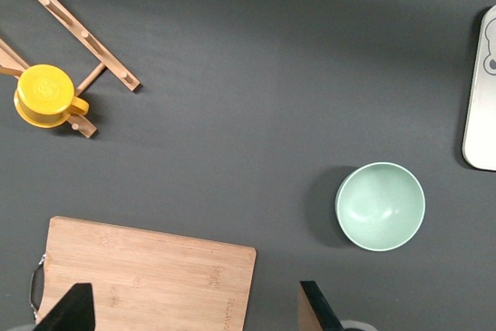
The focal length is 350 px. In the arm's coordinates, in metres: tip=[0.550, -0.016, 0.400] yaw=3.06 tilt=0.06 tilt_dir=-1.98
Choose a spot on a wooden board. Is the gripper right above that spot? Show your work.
Wooden board: at (171, 294)
Where the gripper would land: (208, 202)
Error right in the image ~ -0.062 m
Error up in the image ~ -0.148 m
Image right, in the arm's axes = (cos(yaw), sin(yaw)) = (cos(3.06), sin(3.06)) = (-0.997, 0.082)
Image up, in the arm's axes = (-sin(yaw), cos(yaw)) = (-0.082, -0.997)
Move = error right * image right + error up * image up = -0.062 * (-0.997, 0.082) + (-0.148) * (-0.082, -0.997) = (0.074, 0.142) m
Goal = tip + move = (0.550, -0.016) + (0.074, 0.142) = (0.624, 0.126) m
Distance to move = sqrt(0.074**2 + 0.142**2) = 0.160 m
Lined up (within 0.02 m)? 0.160 >= 0.02, so no
